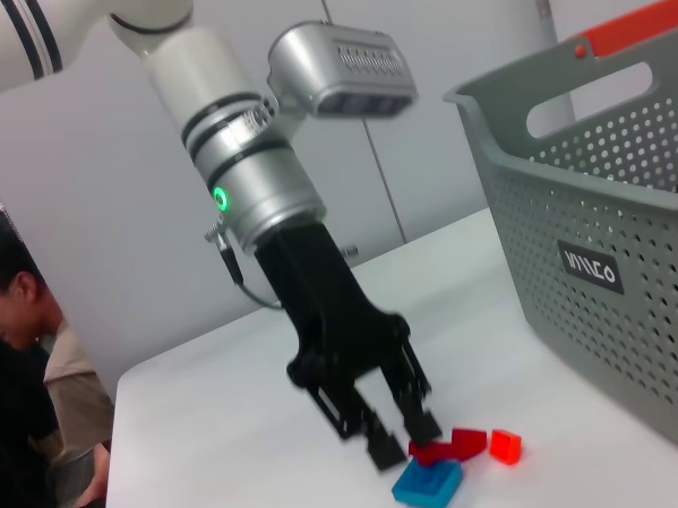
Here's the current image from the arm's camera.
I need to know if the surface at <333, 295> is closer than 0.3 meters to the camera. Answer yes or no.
no
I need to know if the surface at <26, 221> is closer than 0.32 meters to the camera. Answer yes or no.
no
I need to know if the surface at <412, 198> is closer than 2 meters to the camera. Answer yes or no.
yes
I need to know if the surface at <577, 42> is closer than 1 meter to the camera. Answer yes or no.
yes
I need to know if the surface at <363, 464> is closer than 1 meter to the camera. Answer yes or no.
yes
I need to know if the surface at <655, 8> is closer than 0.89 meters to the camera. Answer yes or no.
yes
